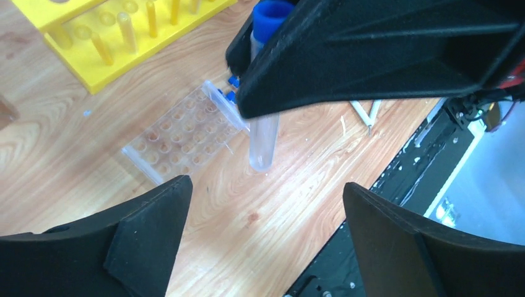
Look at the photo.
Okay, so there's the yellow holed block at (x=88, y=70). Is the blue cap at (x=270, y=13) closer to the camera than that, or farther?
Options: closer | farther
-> closer
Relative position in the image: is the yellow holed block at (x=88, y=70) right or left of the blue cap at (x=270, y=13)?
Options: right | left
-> left
